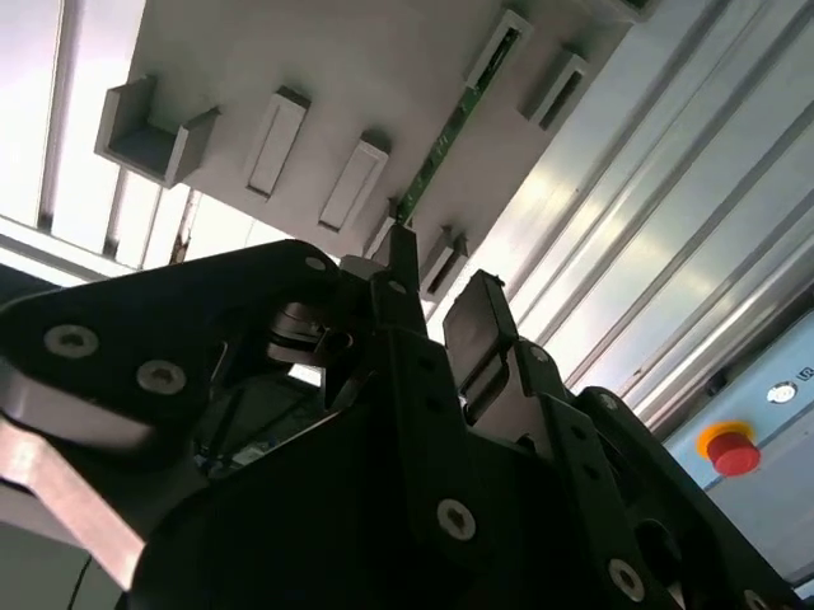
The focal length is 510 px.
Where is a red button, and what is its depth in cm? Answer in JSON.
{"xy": [733, 454], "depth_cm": 32.4}
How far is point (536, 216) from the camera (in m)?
0.296
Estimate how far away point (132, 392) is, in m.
0.066
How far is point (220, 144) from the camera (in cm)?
27.0
